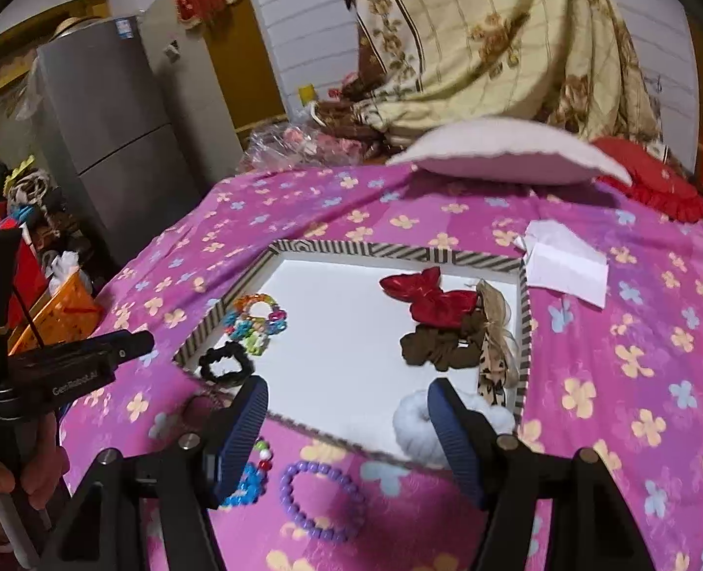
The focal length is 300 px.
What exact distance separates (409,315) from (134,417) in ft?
1.148

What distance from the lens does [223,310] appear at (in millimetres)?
347

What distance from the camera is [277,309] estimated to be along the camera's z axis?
353 millimetres

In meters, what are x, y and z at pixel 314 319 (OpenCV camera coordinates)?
(-0.042, 0.038, 0.334)

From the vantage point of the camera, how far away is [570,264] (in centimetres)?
28.5

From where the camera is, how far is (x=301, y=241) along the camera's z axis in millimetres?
405

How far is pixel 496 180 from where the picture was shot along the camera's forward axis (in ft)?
1.594

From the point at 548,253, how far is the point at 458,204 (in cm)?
20.2

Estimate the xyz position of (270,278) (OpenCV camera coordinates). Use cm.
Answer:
(-11.5, -1.1, 41.6)

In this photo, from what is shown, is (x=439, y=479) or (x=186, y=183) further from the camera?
(x=186, y=183)

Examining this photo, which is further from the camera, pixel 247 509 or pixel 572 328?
pixel 572 328

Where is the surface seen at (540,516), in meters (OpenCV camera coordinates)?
(0.135, 0.159, 0.130)

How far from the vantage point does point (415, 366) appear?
259mm

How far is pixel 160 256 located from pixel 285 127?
2.037 feet

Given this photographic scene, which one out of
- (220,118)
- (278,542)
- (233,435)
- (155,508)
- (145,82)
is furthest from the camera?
(220,118)

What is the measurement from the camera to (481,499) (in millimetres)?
58

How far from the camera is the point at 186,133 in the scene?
4.736ft

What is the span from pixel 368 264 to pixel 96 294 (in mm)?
1246

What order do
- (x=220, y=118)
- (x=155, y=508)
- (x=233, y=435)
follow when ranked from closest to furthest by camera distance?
1. (x=233, y=435)
2. (x=155, y=508)
3. (x=220, y=118)

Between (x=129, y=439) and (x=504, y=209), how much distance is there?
0.626 metres

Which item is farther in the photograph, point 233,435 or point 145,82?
point 145,82

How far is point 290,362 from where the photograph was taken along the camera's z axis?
0.293 m

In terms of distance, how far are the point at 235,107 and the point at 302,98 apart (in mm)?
423
